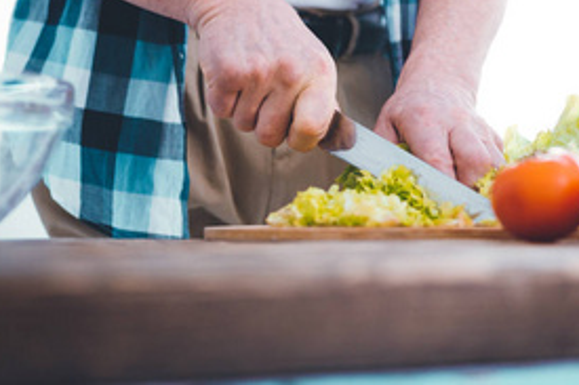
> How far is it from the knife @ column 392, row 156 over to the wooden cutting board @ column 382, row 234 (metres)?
I'd say 0.140 m.
